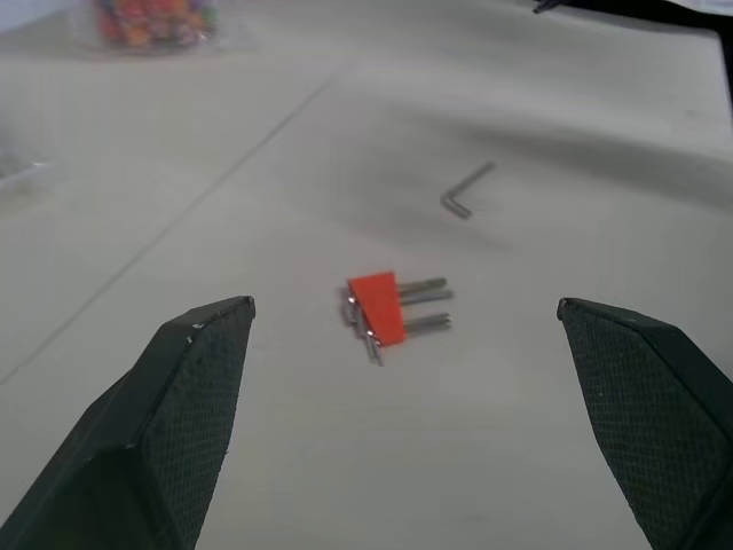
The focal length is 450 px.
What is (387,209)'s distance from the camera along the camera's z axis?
1.042ft

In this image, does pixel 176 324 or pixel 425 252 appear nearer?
pixel 176 324

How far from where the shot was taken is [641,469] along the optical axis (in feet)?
0.24

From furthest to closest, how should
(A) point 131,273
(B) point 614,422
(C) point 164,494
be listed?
(A) point 131,273 > (B) point 614,422 > (C) point 164,494

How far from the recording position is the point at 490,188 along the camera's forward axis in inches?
13.36

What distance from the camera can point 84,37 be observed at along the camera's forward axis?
44.4 cm

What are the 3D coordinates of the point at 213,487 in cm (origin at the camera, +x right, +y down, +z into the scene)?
(-2.7, 3.6, 7.8)

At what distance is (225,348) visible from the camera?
0.272 ft

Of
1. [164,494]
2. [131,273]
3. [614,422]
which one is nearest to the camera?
[164,494]

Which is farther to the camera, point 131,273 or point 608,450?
point 131,273

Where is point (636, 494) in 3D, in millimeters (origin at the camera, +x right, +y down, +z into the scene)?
(45, 36, 75)

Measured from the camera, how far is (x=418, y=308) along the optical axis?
10.33 inches

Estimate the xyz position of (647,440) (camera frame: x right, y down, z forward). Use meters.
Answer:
(0.045, 0.026, 0.072)

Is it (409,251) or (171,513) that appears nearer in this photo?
(171,513)

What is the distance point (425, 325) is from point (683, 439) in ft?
0.63

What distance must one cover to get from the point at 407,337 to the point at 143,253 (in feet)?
0.56

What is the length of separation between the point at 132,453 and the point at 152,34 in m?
0.51

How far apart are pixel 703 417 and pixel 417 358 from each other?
18.2 cm

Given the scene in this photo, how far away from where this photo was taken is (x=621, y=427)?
7.9 centimetres

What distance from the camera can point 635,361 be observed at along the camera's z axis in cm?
7.6

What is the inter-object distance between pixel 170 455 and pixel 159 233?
26.0 cm

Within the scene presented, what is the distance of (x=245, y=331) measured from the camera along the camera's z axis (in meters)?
0.10

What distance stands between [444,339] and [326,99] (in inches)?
10.73
